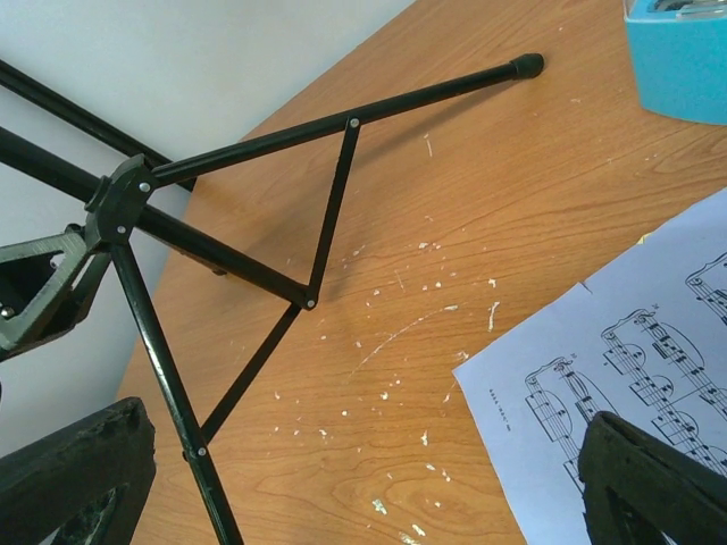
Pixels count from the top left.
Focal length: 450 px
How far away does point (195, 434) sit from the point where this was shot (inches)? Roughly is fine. around 10 inches
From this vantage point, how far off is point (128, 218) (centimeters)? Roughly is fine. around 29 centimeters
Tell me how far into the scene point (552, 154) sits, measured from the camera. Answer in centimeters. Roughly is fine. around 31 centimeters
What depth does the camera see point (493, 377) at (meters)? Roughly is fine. around 0.26 meters
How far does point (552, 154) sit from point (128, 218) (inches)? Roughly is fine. around 11 inches
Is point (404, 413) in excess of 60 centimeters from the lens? no
